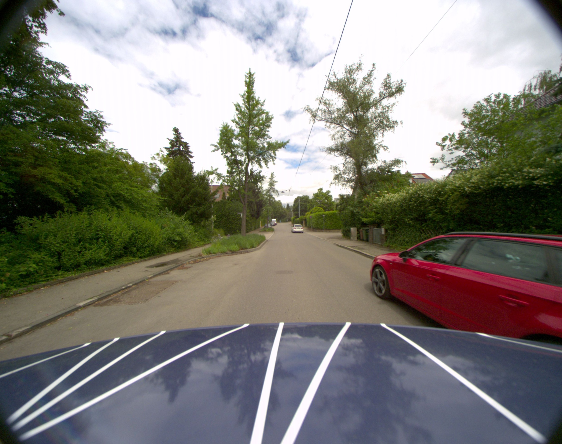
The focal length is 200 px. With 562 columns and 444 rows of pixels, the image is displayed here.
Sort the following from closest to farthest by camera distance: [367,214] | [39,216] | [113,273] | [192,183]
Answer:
1. [113,273]
2. [39,216]
3. [192,183]
4. [367,214]

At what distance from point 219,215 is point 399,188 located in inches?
1034

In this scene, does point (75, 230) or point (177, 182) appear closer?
point (75, 230)

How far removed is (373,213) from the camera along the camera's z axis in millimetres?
13910

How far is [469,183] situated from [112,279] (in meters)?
11.5

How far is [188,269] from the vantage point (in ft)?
24.6

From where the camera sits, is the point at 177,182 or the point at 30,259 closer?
the point at 30,259

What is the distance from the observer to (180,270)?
7420 mm

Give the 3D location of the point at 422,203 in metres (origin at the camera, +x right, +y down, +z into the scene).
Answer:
(6.16, -0.89, 8.65)

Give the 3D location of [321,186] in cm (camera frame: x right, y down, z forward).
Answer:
(1176, -1101, 5824)

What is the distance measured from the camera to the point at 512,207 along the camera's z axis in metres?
5.29

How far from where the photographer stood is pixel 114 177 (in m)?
11.6

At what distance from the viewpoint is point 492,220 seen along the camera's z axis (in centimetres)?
604

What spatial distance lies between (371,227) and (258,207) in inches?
1250

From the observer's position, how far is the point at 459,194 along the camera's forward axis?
6.49m

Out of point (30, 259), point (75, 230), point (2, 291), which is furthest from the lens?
point (75, 230)

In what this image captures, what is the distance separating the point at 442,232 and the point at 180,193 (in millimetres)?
15422

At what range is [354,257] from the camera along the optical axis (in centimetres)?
909

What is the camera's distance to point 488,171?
534 centimetres

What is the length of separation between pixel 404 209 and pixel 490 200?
410 centimetres

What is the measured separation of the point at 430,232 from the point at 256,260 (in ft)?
25.5

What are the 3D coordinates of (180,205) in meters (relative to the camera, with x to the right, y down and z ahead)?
(-7.58, -1.37, 14.68)
